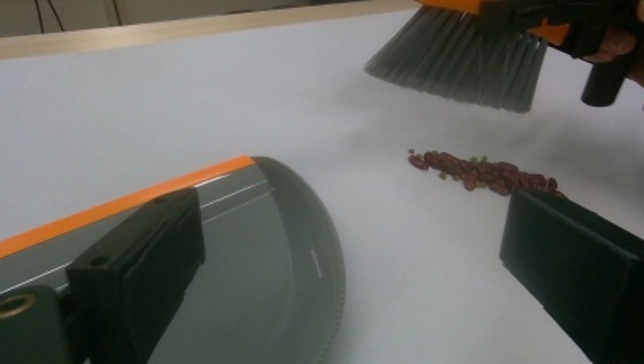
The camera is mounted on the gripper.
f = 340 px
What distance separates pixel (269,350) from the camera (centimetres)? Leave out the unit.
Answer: 15.5
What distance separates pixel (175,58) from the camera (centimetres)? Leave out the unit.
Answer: 32.8
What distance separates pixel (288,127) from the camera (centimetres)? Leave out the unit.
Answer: 27.8
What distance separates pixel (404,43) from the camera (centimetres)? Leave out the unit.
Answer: 23.8
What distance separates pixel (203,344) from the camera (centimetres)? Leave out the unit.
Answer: 15.1
